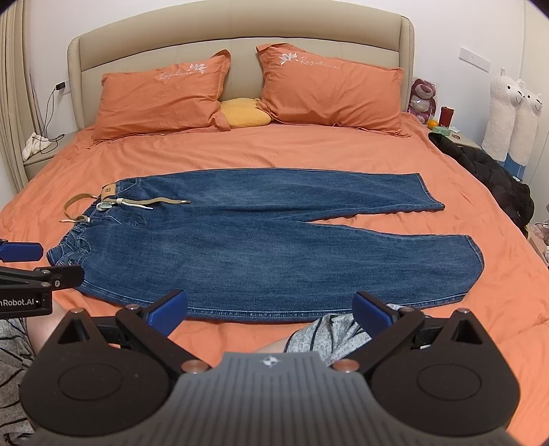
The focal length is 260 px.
Please tell me whether point <94, 194> or point <450, 275> is farther from the camera.
My answer is point <94, 194>.
Quick one: depth of point <180, 158>?
The depth is 73.4 cm.
What is the depth value of point <465, 180>?
That's 70.5 cm.
